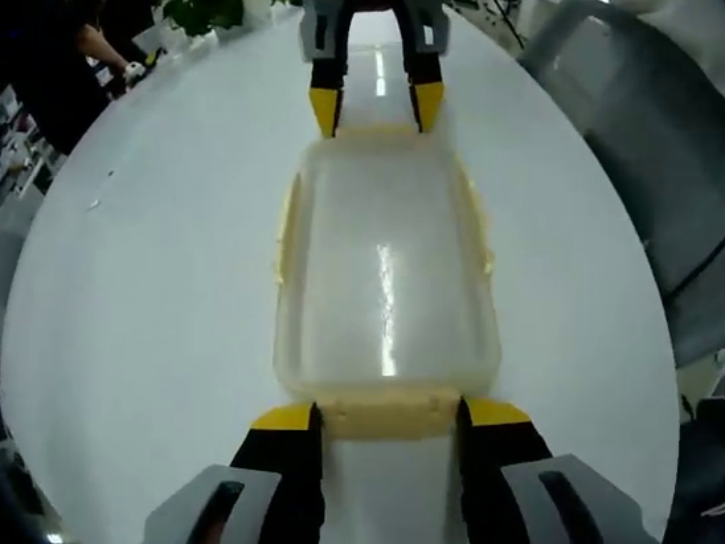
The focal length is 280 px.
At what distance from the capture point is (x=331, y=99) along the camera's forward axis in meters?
0.169

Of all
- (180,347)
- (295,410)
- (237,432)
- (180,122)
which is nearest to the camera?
(295,410)

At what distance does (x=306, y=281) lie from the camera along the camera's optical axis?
0.153 meters

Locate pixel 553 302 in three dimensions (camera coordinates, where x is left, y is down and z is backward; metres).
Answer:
(-0.110, 0.018, -0.134)

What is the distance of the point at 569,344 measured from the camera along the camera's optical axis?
12.2cm

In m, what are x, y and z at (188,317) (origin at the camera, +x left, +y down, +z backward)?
(0.113, 0.029, -0.155)

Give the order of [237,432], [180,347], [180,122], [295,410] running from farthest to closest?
[180,122] → [180,347] → [237,432] → [295,410]

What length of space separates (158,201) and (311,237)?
179mm

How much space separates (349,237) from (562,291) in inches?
5.22

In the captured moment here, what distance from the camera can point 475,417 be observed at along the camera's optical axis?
85mm

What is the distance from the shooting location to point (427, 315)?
0.137 metres

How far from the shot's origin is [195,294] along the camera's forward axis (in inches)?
6.36

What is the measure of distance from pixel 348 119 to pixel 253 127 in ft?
0.317

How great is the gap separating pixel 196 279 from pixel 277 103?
20.2 cm

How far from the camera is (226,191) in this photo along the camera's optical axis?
198 mm

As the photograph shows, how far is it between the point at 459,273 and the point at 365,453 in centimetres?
10.5

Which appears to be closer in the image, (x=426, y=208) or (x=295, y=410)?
(x=295, y=410)

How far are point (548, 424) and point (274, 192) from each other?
0.739ft

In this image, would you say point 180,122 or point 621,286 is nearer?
point 621,286

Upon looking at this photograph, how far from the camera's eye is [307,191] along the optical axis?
182 mm

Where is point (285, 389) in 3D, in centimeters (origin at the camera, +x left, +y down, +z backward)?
(4.1, 6.0, -13.1)

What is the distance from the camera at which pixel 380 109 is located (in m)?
0.223
